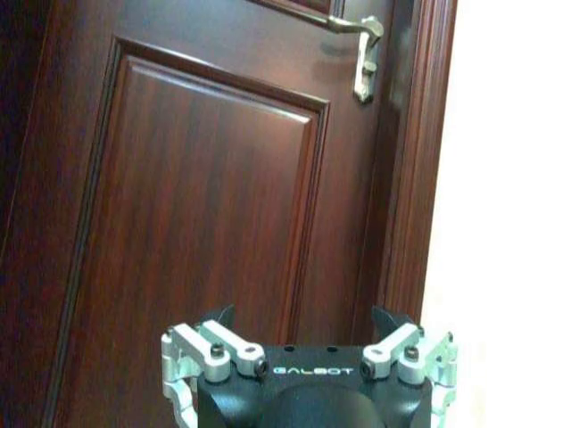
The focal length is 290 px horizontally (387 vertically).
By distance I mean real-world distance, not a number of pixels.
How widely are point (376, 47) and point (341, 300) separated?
42.6 centimetres

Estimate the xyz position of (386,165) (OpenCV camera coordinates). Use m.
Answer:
(0.193, -0.077, 0.568)

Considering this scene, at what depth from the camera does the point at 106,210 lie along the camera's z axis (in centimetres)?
56.0

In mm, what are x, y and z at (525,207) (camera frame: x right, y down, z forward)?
(466, -15, 566)

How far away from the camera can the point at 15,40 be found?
19.53 inches

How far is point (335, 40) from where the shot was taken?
2.091 feet

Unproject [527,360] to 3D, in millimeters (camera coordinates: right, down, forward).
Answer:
(459, 207, 551)

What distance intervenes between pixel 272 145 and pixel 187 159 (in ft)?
0.571

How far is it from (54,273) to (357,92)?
66.4 centimetres

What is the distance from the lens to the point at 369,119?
0.641 meters

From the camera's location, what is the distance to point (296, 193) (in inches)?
24.12

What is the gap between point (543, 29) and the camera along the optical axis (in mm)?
588

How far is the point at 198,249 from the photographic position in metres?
0.582

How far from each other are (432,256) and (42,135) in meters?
0.762

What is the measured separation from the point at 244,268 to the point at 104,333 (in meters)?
0.280

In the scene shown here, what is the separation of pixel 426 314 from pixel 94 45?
75.2cm

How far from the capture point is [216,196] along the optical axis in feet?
1.939

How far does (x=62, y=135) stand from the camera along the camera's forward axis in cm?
55.2
